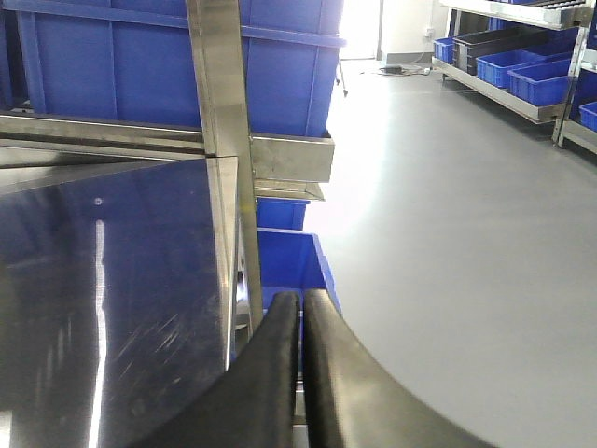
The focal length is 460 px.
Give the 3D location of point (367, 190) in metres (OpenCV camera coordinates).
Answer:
(0.349, -0.093, 2.366)

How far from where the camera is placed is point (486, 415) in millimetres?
1171

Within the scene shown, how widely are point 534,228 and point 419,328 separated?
2.852 ft

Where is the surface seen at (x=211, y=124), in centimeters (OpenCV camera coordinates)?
(-12.1, -11.7, 63.9)

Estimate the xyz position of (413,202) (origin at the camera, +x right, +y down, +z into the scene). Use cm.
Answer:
(55.5, -3.3, 224.0)

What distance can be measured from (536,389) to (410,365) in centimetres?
32.6

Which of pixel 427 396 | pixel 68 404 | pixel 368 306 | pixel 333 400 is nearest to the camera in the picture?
pixel 333 400

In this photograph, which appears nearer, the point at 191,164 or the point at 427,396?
the point at 191,164

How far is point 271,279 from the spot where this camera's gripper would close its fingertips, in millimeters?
1216

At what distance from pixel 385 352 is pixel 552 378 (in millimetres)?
449

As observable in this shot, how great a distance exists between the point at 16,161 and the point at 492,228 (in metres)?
1.83

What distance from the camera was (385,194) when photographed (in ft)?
7.61

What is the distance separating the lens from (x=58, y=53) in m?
0.67

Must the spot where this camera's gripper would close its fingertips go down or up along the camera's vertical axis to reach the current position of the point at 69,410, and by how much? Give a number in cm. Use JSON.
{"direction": "down", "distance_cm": 8.8}

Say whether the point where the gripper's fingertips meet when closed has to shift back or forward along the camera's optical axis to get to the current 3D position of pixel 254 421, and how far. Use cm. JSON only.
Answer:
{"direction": "back", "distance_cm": 5.7}

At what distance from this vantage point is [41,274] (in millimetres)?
399

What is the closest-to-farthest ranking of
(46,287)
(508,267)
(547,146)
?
1. (46,287)
2. (508,267)
3. (547,146)

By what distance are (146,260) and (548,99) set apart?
303.3 centimetres

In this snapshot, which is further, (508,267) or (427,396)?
(508,267)

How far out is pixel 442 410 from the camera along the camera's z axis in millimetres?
1185

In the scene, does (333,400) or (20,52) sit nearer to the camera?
(333,400)

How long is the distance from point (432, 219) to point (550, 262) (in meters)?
0.50

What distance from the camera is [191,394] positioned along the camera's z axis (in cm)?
28.5

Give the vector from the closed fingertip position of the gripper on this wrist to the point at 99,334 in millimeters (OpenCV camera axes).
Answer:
(-143, 60, 212)

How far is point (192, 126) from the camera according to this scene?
0.69m

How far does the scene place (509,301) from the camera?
1.57m

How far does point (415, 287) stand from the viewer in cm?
164.8
